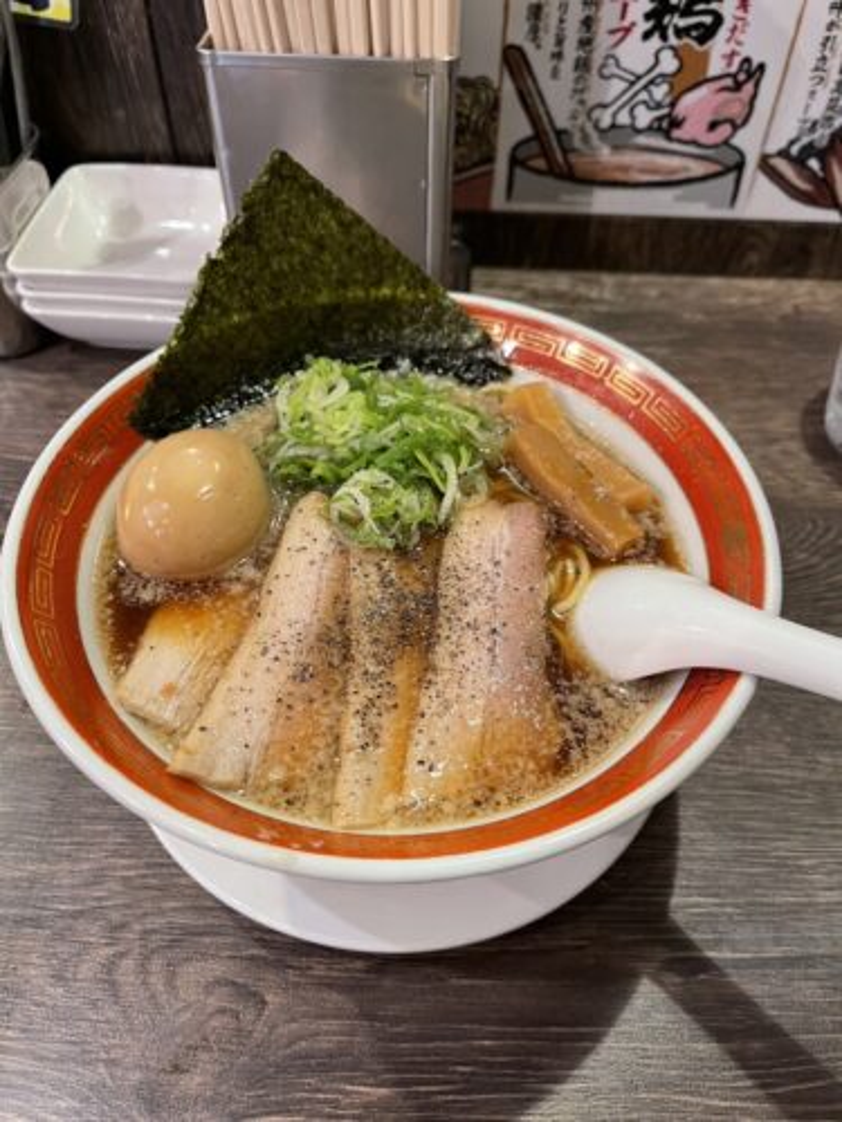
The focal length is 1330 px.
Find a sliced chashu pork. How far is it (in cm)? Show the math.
Pixel: (486, 669)
Endpoints: (472, 808), (504, 506)
Apparent size = √((504 - 472)² + (808 - 506)²) = 304 px
Physical size ≈ 8.2 cm
Distance = focal length · physical size / apparent size = 1330 · 8.2 / 304 = 35.9 cm
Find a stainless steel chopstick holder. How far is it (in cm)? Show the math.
Pixel: (344, 135)
Endpoints: (203, 68), (450, 182)
Apparent size = √((450 - 203)² + (182 - 68)²) = 272 px
Physical size ≈ 9.2 cm
Distance = focal length · physical size / apparent size = 1330 · 9.2 / 272 = 45.0 cm
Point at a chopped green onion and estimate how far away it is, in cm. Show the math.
Pixel: (380, 447)
Endpoints: (279, 418), (486, 479)
Apparent size = √((486 - 279)² + (479 - 418)²) = 216 px
Physical size ≈ 6.5 cm
Distance = focal length · physical size / apparent size = 1330 · 6.5 / 216 = 40.0 cm
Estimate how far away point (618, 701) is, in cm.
35.8
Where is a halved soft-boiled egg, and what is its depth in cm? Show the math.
Pixel: (191, 506)
Endpoints: (129, 562), (252, 452)
Apparent size = √((252 - 129)² + (562 - 452)²) = 165 px
Physical size ≈ 4.6 cm
Distance = focal length · physical size / apparent size = 1330 · 4.6 / 165 = 37.1 cm
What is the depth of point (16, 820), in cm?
38.0
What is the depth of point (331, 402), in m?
0.405
